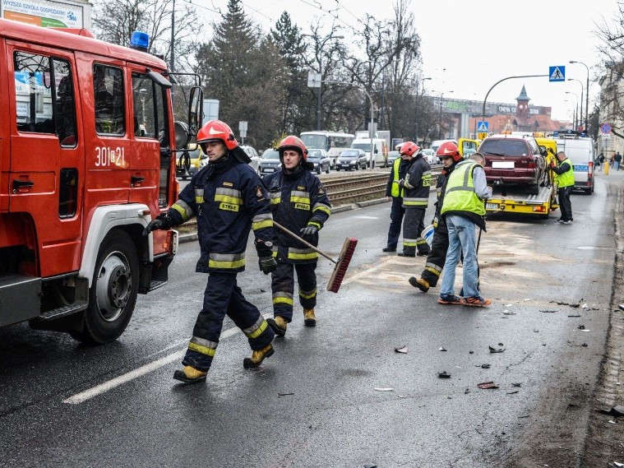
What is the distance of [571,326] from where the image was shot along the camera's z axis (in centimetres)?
850

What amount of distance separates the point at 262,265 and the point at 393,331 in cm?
231

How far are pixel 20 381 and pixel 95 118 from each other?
2.13m

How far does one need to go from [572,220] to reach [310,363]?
15863 millimetres

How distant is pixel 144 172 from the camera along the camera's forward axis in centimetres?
744

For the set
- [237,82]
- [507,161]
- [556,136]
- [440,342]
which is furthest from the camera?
[237,82]

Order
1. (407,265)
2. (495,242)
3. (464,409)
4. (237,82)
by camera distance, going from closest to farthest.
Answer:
1. (464,409)
2. (407,265)
3. (495,242)
4. (237,82)

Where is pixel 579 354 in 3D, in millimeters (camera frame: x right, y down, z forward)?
(2358, 1059, 7334)

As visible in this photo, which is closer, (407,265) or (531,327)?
(531,327)

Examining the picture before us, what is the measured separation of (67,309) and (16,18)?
15.5 ft

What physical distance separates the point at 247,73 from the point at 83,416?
202ft

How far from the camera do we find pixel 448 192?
9614 mm

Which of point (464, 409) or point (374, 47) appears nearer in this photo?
point (464, 409)

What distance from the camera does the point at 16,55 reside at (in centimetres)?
582

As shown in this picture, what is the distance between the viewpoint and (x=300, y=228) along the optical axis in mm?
7817

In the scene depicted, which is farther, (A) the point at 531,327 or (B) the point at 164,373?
(A) the point at 531,327

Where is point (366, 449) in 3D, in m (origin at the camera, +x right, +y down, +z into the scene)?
(0.31, 1.24, 4.80)

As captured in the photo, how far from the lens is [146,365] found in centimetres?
647

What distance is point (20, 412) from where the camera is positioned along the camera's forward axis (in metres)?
5.25

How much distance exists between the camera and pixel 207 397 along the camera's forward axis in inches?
226

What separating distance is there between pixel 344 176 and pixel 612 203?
15.0m

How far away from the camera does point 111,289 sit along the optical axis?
6993 mm

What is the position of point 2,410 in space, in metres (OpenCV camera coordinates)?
(-1.95, 1.12, 5.27)
